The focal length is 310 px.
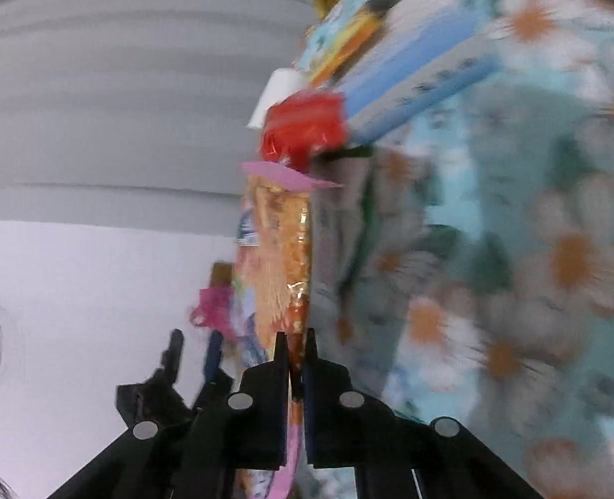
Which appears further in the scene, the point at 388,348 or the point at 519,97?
the point at 388,348

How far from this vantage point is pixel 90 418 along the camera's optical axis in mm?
1028

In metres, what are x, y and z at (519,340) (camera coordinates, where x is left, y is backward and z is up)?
(-0.099, -0.112, -0.040)

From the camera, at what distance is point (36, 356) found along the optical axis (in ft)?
3.01

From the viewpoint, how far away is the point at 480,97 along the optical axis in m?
0.14

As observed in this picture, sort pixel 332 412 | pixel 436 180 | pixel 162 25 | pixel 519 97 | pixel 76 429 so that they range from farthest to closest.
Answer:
pixel 76 429
pixel 162 25
pixel 436 180
pixel 519 97
pixel 332 412

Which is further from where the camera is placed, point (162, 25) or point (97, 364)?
point (97, 364)

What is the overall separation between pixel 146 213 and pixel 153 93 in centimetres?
47.6

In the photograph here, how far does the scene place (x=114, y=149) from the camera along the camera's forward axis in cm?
101.1

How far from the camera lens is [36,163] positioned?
88.7 cm

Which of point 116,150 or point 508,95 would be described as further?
point 116,150

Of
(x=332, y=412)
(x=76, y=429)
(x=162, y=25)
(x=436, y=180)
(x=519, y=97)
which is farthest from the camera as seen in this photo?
(x=76, y=429)

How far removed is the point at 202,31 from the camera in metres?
0.83

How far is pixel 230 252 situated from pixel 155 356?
2.011 feet

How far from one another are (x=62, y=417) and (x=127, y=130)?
1370 mm

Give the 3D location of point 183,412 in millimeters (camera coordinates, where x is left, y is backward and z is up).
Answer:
(148, -310, -195)

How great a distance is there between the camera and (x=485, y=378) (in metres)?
0.12

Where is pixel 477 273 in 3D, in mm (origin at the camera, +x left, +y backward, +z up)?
(-89, -142, -11)

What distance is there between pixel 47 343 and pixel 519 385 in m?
1.54

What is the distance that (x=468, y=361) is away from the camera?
0.446 feet

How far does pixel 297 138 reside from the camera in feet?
0.72

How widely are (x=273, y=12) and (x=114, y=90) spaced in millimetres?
648
